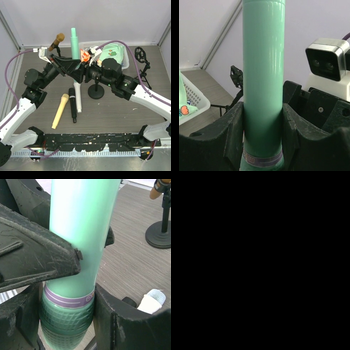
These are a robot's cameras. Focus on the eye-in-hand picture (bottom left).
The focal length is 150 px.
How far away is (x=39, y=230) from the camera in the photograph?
7.8cm

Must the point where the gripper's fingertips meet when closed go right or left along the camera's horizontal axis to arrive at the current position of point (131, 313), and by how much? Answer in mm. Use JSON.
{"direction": "right", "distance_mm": 40}

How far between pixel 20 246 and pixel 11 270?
2.3 centimetres

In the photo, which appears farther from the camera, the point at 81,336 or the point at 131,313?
the point at 81,336

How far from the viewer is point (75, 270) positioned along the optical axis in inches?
2.99

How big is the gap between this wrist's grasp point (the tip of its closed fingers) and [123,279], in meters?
0.389

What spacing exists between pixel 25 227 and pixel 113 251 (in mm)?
519

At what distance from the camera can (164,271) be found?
19.00 inches

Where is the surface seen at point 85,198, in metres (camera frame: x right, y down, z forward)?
(0.000, -0.030, 0.070)

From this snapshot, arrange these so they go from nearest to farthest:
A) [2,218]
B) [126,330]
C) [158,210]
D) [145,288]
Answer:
[126,330]
[2,218]
[145,288]
[158,210]

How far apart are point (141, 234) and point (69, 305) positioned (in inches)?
21.37

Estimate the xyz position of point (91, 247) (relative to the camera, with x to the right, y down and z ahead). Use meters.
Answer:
(0.003, -0.009, 0.083)

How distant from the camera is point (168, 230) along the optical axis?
52.8cm

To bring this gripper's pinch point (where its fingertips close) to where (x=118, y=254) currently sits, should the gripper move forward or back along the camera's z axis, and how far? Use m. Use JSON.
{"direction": "forward", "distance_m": 0.416}

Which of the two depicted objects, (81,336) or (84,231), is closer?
(84,231)

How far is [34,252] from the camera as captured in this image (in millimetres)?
84

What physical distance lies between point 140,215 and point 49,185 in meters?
0.377

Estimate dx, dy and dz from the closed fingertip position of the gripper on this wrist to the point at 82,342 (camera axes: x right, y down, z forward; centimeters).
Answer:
(0.9, 20.9, 29.9)

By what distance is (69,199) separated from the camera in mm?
71

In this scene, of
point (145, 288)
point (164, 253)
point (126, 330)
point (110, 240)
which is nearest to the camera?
point (126, 330)

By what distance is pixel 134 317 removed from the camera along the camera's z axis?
67mm

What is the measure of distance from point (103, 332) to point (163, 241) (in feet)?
1.630

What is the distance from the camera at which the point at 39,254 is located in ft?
0.270

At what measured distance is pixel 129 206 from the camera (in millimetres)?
668

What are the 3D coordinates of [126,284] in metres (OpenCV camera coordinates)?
(0.128, 0.064, 0.497)

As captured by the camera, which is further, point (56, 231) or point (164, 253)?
point (164, 253)

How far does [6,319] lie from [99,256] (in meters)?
0.057
